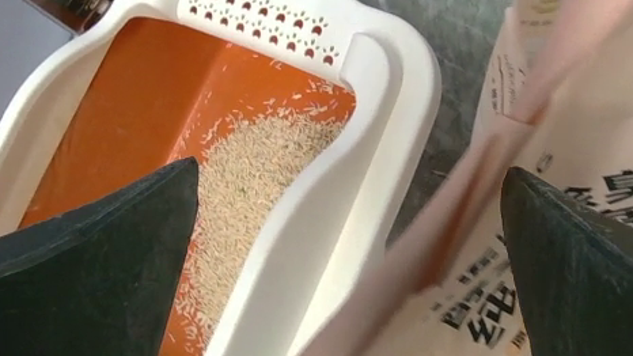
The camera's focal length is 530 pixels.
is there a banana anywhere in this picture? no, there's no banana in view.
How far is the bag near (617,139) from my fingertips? 91 mm.
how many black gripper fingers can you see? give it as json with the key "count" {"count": 2}
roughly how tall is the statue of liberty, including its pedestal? about 93 metres
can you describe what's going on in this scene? an orange tray with a white rim holds a pile of small pale pellets, which looks like a litter box. a large pale bag with dark printed characters is next to it on the right. two black gripper fingers poke in from the left and right edges.
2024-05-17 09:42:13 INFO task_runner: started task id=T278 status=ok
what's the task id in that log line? T278
